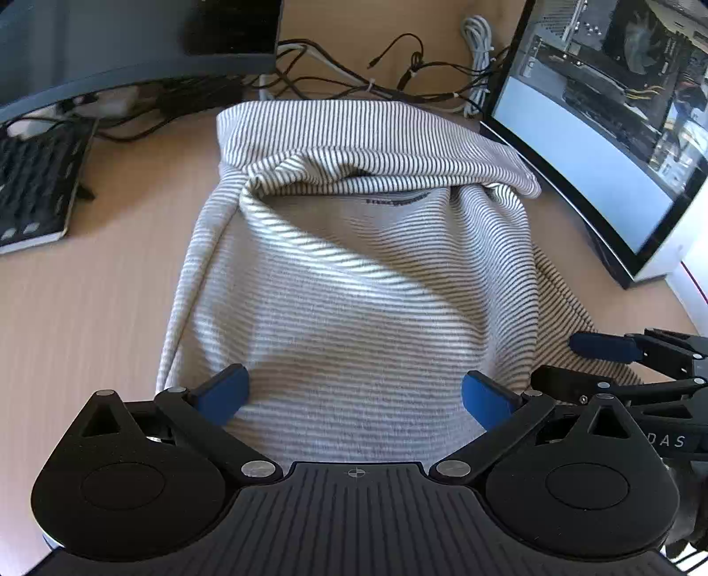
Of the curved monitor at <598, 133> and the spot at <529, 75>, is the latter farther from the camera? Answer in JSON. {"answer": true}
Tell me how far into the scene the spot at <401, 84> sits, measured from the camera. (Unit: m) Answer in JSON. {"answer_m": 0.448}
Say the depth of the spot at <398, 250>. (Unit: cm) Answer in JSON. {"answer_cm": 22.0}
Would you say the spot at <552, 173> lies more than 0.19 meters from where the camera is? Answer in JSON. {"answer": true}
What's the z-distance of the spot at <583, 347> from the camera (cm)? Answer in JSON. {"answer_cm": 19.3}
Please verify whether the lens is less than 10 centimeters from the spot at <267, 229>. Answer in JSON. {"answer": false}
